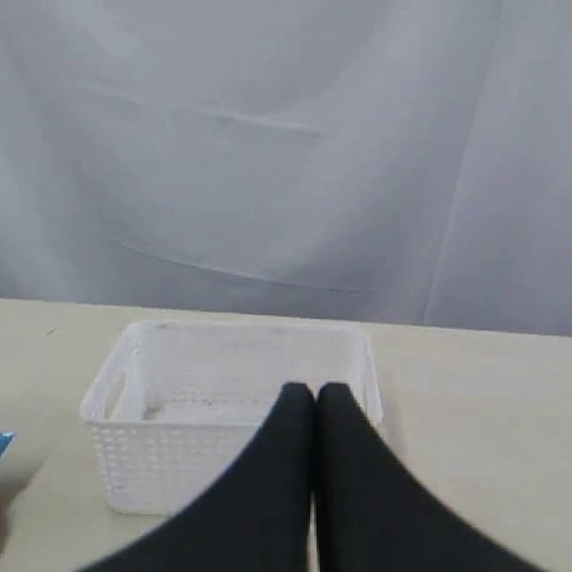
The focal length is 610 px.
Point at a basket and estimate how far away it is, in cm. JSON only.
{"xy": [183, 391], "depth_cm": 58.0}
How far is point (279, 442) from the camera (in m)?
0.090
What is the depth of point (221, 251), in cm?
112.9
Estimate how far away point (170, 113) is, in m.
1.032
